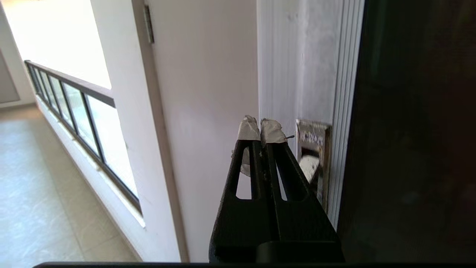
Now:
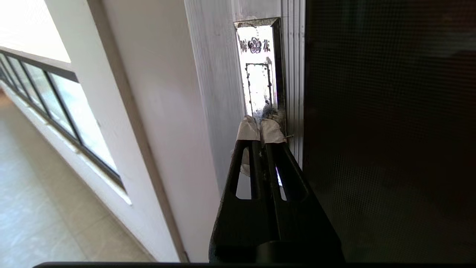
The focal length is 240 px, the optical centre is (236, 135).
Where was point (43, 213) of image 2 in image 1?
[56, 225]
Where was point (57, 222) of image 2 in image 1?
[68, 236]
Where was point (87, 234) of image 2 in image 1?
[95, 252]
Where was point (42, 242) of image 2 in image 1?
[51, 255]
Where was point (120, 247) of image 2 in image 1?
out of view
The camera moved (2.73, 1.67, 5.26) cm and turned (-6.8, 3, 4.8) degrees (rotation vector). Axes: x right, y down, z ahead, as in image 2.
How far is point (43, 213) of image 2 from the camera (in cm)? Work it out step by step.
Match in image 1: (56, 225)
Lens distortion: small
Without the rotation = (56, 225) rotated by (6.8, -3, -4.8) degrees = (51, 212)
Disparity in x = 51 - 43 = 8 px, too small to triangulate
Depth ~ 206.7 cm
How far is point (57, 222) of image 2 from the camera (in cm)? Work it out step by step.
Match in image 1: (68, 236)
Lens distortion: small
Without the rotation = (68, 236) rotated by (6.8, -3, -4.8) degrees = (65, 221)
Disparity in x = 65 - 57 = 8 px, too small to triangulate
Depth ~ 199.3 cm
